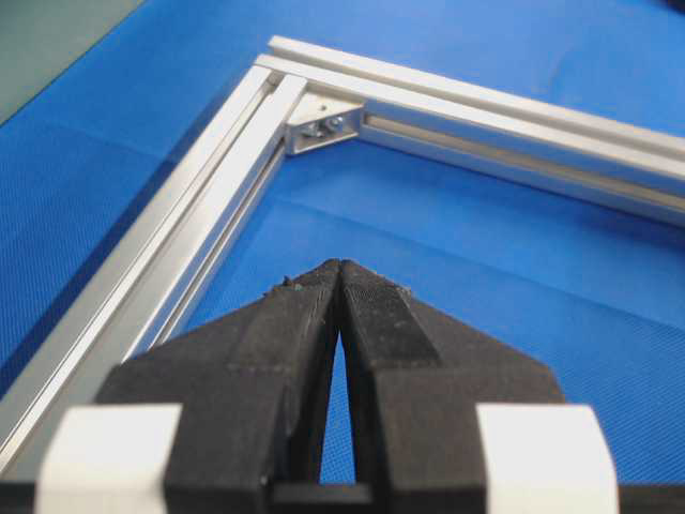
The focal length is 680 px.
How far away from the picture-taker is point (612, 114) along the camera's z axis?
368mm

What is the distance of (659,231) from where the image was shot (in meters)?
0.308

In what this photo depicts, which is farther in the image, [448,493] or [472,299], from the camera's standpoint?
[472,299]

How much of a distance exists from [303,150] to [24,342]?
15.0cm

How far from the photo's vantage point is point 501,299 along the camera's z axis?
0.278 metres

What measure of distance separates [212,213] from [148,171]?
0.067 meters

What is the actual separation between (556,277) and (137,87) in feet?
0.779

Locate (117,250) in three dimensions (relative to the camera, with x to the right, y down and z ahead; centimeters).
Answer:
(-8.2, -0.1, 26.3)

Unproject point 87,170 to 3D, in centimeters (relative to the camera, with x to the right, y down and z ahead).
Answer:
(-11.5, -3.9, 32.3)

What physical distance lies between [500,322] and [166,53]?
247 mm

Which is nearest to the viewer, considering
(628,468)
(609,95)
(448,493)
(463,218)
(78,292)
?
(448,493)

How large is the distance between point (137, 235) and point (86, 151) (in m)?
0.087

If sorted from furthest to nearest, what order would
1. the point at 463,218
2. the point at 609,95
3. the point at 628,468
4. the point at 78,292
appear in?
the point at 609,95, the point at 463,218, the point at 78,292, the point at 628,468

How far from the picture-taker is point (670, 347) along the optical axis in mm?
267

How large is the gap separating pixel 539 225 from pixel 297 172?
11.5 cm

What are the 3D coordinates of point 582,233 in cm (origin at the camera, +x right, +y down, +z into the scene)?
(11.3, -0.8, 30.5)

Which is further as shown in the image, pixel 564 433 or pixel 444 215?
pixel 444 215

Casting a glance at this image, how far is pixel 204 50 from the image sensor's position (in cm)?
39.3

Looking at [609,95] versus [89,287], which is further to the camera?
[609,95]

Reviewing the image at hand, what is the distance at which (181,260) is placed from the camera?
259 millimetres

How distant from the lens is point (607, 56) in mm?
407

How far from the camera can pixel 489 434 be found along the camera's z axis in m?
0.066

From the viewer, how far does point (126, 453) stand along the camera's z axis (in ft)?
0.210
